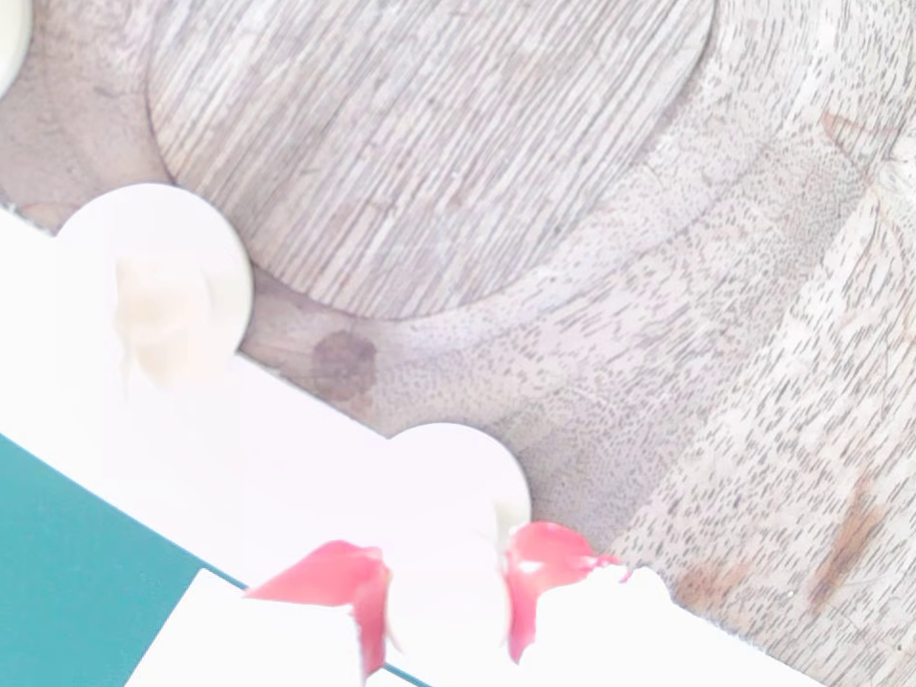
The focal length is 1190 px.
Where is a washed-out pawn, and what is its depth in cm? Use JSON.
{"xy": [152, 234], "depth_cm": 11.6}
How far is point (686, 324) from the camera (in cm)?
12.4
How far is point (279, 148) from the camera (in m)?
0.120
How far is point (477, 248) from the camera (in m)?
0.122
